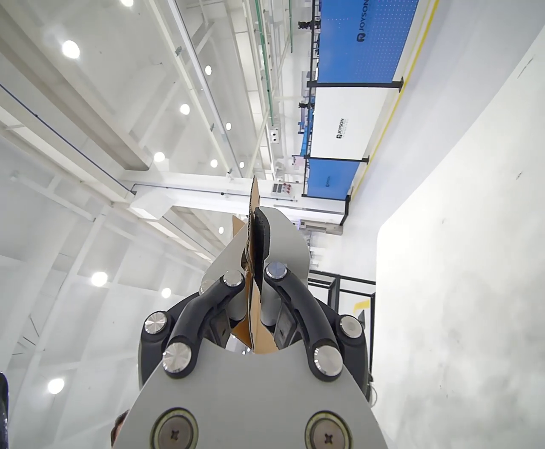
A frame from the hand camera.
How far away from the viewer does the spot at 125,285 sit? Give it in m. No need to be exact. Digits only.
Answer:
3.45
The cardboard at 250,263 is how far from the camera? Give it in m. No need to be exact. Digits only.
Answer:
0.11
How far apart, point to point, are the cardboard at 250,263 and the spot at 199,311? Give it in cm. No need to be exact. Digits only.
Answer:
4
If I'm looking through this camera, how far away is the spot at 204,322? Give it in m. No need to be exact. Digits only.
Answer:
0.07
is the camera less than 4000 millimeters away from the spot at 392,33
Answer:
Yes.
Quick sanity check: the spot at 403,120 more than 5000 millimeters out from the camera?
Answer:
No.
